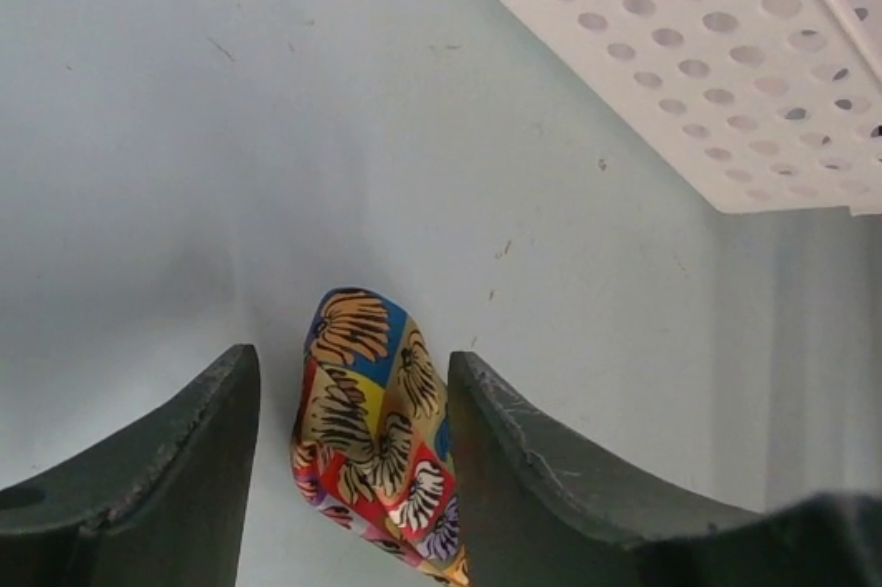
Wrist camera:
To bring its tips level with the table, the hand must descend 2.8 centimeters.
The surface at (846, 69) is 7.6 centimeters above the table.
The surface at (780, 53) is 6.4 centimeters above the table.
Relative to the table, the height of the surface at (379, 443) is 4.2 centimeters.
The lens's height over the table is 15.2 centimeters.
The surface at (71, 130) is 0.0 centimeters above the table.
